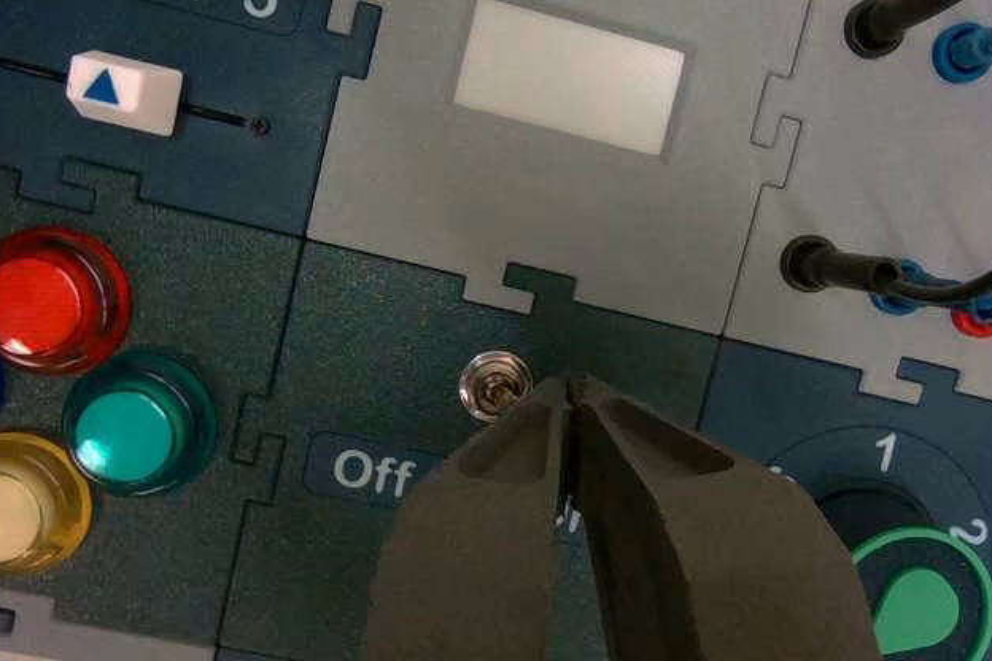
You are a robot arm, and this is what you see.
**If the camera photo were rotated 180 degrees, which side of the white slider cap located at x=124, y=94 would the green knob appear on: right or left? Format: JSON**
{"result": "left"}

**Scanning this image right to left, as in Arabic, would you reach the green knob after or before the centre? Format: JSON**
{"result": "before"}

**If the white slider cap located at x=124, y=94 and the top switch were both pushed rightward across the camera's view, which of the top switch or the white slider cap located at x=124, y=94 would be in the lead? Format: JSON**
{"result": "the top switch"}

